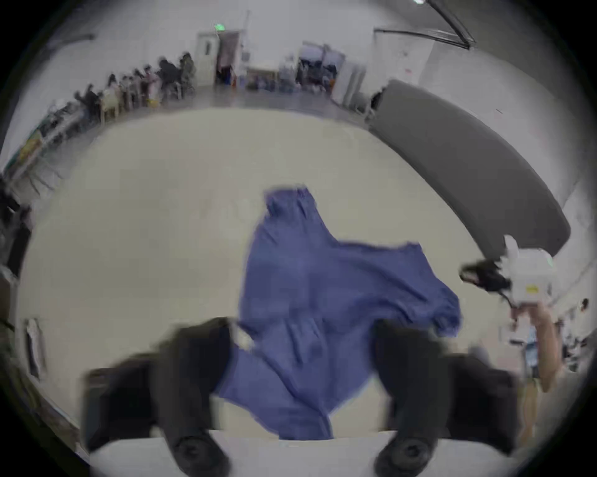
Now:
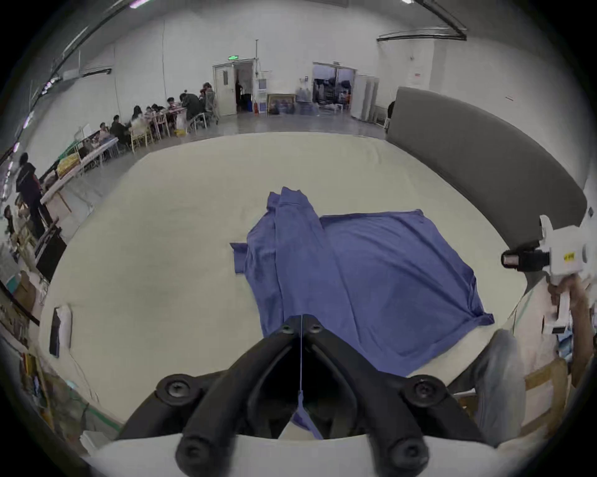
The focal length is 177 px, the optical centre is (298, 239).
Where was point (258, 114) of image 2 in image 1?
[236, 88]
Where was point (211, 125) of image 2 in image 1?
[186, 97]
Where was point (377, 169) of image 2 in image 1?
[359, 162]
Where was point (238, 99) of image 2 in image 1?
[217, 70]
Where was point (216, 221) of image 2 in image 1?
[174, 218]
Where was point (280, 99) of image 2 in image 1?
[261, 74]
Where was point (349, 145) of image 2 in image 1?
[330, 132]
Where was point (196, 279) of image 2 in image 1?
[152, 296]
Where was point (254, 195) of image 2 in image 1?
[219, 185]
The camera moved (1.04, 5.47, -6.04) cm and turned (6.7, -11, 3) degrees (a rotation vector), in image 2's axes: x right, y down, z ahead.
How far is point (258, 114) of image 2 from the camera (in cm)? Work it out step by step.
Same point in image 1: (236, 88)
Lens distortion: too large to triangulate
Depth ≈ 496.2 cm
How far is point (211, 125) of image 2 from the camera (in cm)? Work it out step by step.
Same point in image 1: (186, 97)
Lens distortion: too large to triangulate
Depth ≈ 387.7 cm
